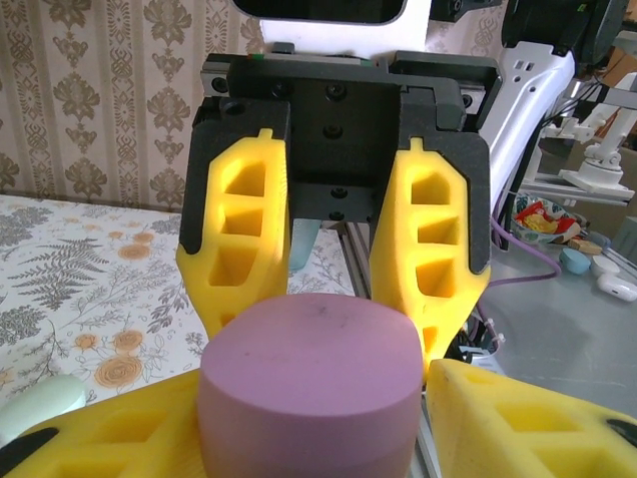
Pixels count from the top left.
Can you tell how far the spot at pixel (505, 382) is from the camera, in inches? The range from the camera to the spot at pixel (505, 382) is 2.9 in.
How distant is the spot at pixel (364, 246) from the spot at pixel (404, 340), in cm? From the spot at pixel (404, 340) to the spot at pixel (364, 246) it is 58.5 cm.
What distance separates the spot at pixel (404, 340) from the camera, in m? The camera is separated from the spot at pixel (404, 340) by 0.073 m.
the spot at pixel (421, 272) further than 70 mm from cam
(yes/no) Yes
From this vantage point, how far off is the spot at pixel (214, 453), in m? The camera sees the spot at pixel (214, 453) at a depth of 0.061 m.
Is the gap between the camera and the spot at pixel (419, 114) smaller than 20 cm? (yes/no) Yes
